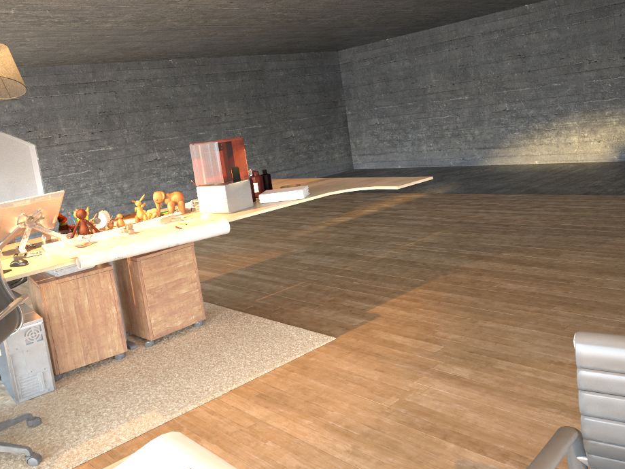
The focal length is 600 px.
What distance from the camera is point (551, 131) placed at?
961 centimetres

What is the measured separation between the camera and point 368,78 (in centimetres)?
1224

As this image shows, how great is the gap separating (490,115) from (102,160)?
6574mm

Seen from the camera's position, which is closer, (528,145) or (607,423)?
(607,423)

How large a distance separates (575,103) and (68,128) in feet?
25.8

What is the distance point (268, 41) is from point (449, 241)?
5.63 m

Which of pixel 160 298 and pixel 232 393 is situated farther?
pixel 160 298

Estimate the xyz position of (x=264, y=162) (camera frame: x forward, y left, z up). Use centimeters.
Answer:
(1158, 94, 139)

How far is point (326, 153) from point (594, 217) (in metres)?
7.72

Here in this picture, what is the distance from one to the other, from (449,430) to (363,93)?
1073 cm

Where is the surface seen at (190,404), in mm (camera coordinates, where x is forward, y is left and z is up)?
(2927, 574, -799)

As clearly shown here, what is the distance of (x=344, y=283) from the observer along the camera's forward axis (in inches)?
178

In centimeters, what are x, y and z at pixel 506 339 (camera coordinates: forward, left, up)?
(313, -100, -54)

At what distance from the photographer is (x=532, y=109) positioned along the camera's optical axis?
32.0ft

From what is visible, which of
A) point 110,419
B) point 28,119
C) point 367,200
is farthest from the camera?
point 28,119

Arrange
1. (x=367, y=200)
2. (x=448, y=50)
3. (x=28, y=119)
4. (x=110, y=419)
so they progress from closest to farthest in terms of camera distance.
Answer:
(x=110, y=419)
(x=367, y=200)
(x=28, y=119)
(x=448, y=50)

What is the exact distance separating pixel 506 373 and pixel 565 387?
0.27 meters

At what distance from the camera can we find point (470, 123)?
1070 cm

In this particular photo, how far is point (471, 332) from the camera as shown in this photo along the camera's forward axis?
328 cm

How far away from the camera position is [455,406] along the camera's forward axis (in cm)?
256

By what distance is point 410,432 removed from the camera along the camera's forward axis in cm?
242

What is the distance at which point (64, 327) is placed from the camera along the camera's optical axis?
3417mm

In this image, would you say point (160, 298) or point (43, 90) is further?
point (43, 90)
